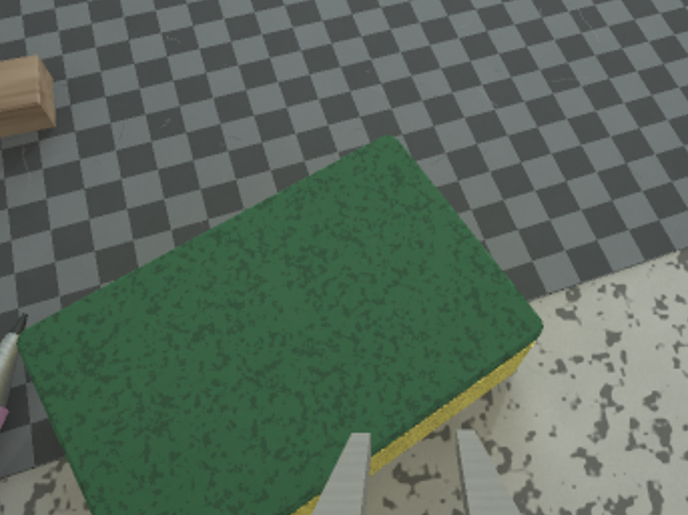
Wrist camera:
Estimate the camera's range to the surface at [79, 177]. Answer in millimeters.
roughly 239 millimeters
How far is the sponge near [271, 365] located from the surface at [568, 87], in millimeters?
roughly 154 millimeters
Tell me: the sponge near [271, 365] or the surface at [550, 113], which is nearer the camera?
the sponge near [271, 365]
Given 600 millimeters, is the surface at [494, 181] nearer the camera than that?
yes
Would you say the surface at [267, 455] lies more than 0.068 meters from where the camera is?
yes
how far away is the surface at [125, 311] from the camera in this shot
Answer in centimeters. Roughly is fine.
roughly 18 centimeters
